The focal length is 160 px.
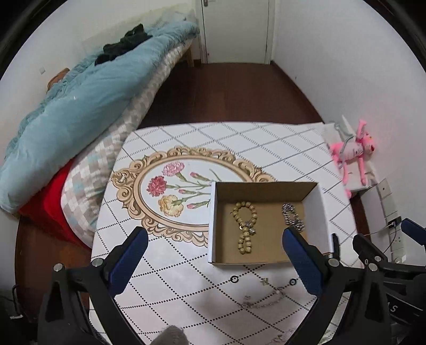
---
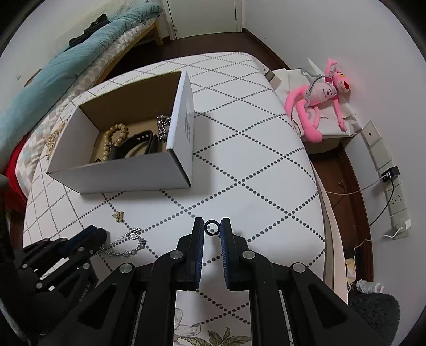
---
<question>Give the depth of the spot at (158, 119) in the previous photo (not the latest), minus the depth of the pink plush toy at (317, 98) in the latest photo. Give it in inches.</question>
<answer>25.2</answer>
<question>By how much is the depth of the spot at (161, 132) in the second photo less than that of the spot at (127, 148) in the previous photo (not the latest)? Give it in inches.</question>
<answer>7.4</answer>
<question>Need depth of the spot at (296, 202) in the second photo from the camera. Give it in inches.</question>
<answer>6.1</answer>
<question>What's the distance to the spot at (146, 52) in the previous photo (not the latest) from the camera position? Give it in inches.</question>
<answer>23.2</answer>
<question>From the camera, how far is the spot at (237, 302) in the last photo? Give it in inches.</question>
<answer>4.8</answer>
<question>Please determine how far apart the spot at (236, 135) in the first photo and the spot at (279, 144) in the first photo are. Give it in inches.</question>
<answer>4.4</answer>
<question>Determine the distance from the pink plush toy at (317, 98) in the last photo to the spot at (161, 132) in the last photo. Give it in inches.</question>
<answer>25.2</answer>
